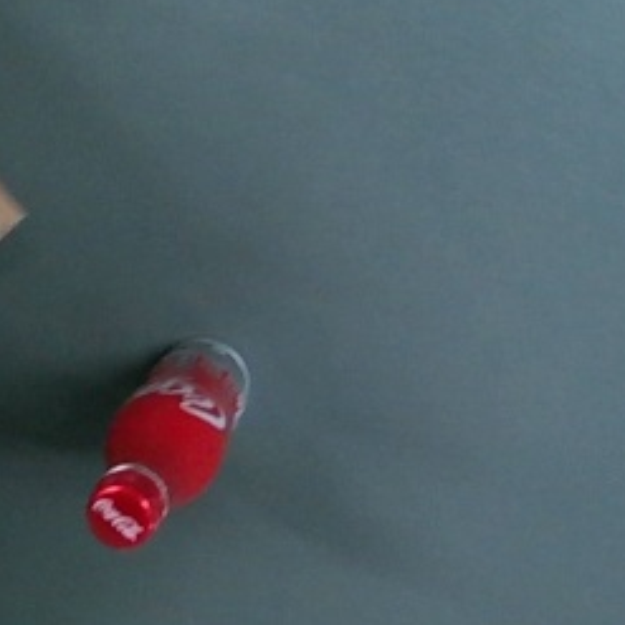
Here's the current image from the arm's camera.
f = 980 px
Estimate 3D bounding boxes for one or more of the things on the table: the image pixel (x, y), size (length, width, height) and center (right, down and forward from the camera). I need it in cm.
1. red coca-cola bottle: [165, 446], [5.1, 4.2, 18.4], [-6.1, 4.9, 45.2] cm

